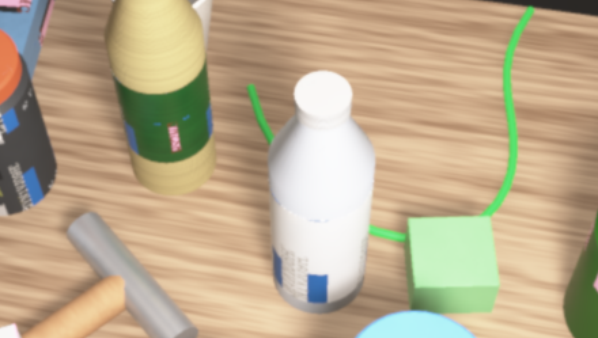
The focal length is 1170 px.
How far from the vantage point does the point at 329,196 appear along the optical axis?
25.22 inches

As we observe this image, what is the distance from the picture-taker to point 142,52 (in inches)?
26.94

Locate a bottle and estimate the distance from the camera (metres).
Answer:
(158,59), 0.687 metres

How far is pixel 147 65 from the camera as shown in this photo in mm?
689

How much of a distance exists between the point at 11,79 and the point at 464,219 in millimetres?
296

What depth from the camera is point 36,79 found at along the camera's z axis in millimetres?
863

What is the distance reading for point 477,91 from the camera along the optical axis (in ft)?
2.808

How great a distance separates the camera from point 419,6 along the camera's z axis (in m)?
0.903

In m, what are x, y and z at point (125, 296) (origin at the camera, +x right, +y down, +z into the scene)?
(-0.110, 0.081, 0.737)

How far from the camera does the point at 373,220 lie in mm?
794

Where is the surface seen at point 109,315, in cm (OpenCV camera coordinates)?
(-12.0, 9.3, 73.6)

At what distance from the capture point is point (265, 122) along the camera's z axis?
83.3 cm
